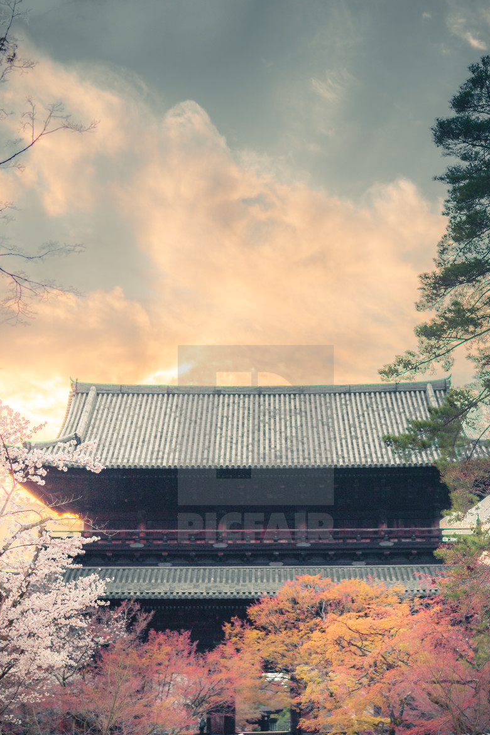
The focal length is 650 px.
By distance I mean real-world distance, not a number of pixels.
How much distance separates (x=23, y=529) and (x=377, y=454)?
18.4 meters

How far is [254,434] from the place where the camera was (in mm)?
30286

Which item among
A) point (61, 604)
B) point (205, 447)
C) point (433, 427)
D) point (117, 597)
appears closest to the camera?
point (433, 427)

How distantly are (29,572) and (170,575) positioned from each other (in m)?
13.4

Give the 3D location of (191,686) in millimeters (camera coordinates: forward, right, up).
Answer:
(22374, -1914, -11355)

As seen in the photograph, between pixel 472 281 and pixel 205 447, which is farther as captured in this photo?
pixel 205 447

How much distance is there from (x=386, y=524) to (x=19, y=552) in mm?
16571

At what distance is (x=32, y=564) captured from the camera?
45.1ft

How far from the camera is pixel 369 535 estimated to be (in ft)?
88.5

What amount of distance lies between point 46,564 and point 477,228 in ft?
40.6

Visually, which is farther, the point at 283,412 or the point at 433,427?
the point at 283,412

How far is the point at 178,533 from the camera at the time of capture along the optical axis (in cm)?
2742

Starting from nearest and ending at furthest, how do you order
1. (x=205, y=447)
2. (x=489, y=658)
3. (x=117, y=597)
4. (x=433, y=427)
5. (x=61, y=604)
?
(x=489, y=658) → (x=433, y=427) → (x=61, y=604) → (x=117, y=597) → (x=205, y=447)

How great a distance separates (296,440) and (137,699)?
1332cm

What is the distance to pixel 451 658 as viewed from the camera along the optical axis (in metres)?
13.6

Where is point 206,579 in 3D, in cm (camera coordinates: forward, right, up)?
(2662, -162, -887)

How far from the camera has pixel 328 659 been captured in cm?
1967

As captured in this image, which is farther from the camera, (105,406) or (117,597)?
(105,406)

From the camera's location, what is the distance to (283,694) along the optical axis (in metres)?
24.7

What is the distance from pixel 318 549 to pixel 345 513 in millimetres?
2232

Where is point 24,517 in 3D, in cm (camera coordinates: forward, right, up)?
(1503, -515, -352)

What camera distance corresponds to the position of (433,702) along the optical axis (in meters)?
13.6

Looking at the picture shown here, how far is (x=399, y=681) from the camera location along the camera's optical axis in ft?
49.6
